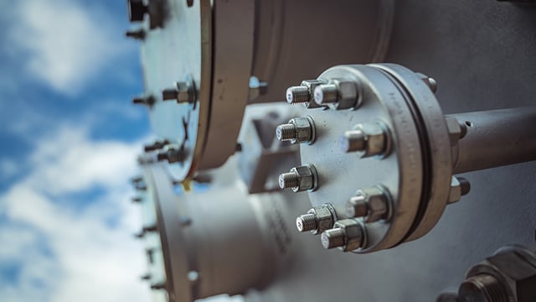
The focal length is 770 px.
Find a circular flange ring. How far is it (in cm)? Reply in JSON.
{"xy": [370, 168], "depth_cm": 86.1}
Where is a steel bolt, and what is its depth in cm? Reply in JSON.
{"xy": [365, 139], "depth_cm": 82.7}
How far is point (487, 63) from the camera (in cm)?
113.7
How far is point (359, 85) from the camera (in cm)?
86.3
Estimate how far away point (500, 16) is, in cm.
110.3
